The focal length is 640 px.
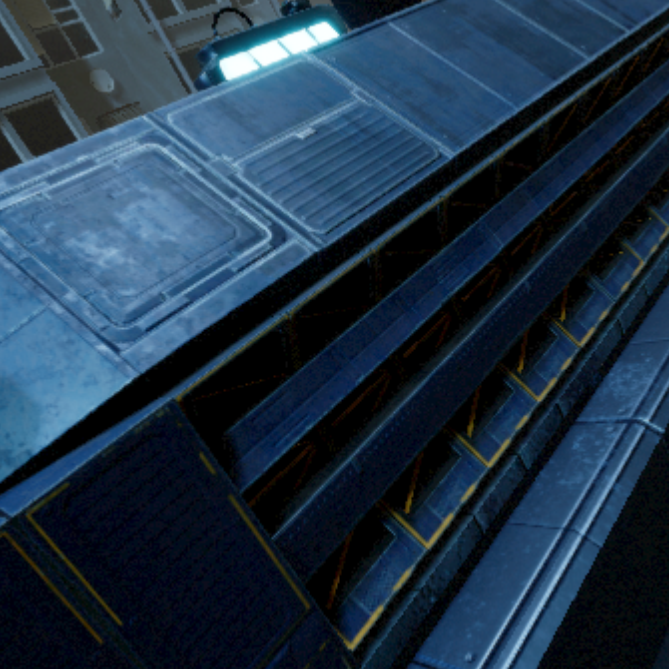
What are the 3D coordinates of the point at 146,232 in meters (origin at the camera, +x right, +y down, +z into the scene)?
(-0.63, -0.34, 2.29)

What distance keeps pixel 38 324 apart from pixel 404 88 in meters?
2.10

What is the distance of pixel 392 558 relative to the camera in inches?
92.9

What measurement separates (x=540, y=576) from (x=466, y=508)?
1.47ft

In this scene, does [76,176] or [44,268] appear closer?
[44,268]

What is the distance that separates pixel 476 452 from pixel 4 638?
1.87 metres

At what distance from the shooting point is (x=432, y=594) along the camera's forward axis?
240 centimetres

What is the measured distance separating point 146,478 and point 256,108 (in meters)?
1.74

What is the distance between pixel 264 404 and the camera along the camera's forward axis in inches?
84.7

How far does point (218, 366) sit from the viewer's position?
1.98 m

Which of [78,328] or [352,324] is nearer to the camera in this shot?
[78,328]

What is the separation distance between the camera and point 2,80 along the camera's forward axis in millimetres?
15163

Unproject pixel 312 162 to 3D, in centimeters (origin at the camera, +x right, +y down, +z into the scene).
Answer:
(-8, -69, 272)

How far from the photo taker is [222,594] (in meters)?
1.88

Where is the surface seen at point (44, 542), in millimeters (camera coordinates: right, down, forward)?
(-723, 530, 1620)

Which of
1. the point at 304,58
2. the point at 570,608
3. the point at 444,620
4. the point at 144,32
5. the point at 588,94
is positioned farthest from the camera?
the point at 144,32

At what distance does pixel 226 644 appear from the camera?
1868 millimetres

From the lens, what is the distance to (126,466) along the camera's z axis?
5.82ft

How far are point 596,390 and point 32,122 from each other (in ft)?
51.0

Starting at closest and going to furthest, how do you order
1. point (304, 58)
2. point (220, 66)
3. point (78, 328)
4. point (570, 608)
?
point (78, 328), point (570, 608), point (304, 58), point (220, 66)

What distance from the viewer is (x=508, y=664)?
6.84ft

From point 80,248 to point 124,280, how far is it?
19 cm

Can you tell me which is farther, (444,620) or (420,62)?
(420,62)
